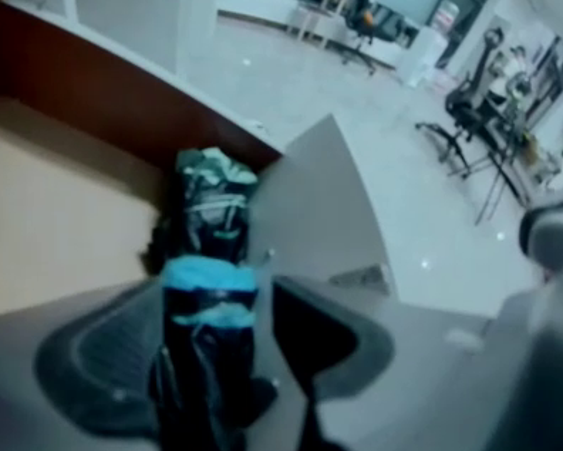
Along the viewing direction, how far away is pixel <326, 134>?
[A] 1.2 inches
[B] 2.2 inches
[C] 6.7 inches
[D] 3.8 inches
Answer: [C] 6.7 inches
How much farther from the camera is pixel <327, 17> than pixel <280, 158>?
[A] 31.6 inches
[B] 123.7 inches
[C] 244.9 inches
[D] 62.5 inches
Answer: [D] 62.5 inches
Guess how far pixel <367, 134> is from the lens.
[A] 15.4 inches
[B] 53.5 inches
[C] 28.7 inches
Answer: [B] 53.5 inches
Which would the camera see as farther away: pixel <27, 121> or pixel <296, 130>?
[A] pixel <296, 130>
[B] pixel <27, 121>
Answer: [A] pixel <296, 130>
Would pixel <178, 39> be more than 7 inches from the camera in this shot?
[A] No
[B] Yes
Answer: [B] Yes
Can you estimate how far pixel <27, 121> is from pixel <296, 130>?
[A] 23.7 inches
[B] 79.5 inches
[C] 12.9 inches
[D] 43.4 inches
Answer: [D] 43.4 inches
